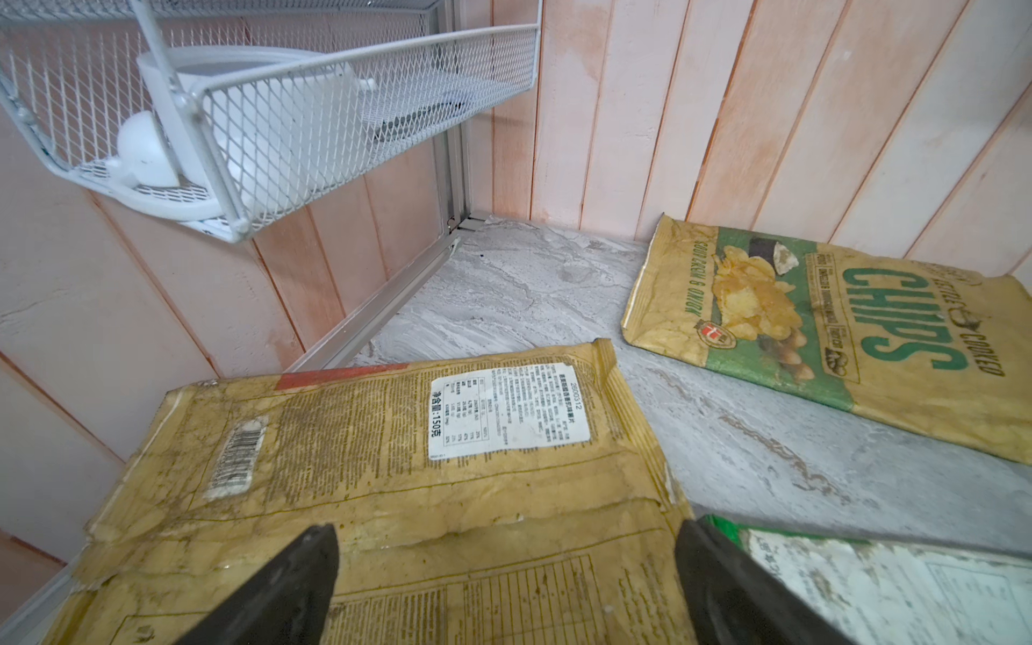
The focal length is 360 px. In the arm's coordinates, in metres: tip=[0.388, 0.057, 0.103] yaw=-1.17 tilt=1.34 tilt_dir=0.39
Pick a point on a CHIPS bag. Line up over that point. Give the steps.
CHIPS bag: pixel (901, 341)
Going straight down, the gripper lands at: (507, 620)
Error right in the picture ~ 0.287 m
Error up in the picture ~ 0.152 m
Picture right, in the arm's axes = (cos(yaw), sin(yaw)) = (cos(-1.17), sin(-1.17)) = (0.390, -0.921)
Picture up, in the arm's axes = (-sin(yaw), cos(yaw)) = (0.921, 0.390)
Move = error right * picture right + error up * picture up = 0.287 * (0.390, -0.921) + 0.152 * (0.921, 0.390) = (0.252, -0.205) m
Target = tip + move = (0.388, 0.057) + (0.252, -0.205) = (0.640, -0.148) m
Length of the move = sqrt(0.252**2 + (-0.205)**2) = 0.325 m
Lined up to begin with (within 0.02 m)? 0.325 >= 0.02, so no
